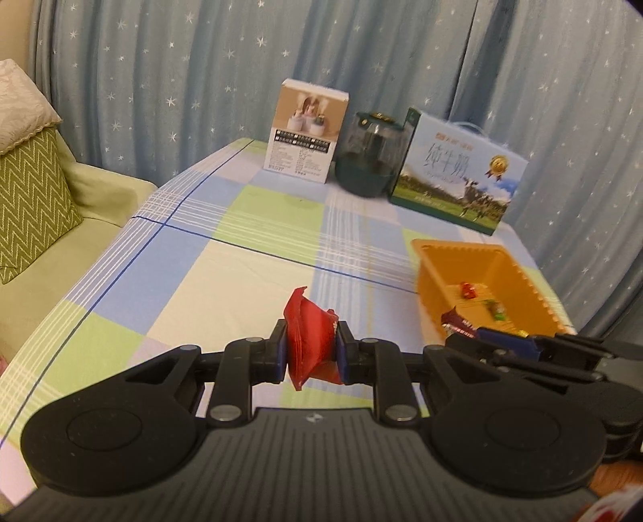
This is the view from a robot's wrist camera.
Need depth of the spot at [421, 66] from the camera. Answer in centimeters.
56.9 cm.
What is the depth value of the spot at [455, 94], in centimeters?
59.3 cm.
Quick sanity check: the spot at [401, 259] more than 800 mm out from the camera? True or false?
False.
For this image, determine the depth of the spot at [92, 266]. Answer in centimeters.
29.7 cm.
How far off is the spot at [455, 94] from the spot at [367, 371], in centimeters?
72.9 cm.
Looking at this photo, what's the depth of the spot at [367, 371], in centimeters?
9.8 cm.
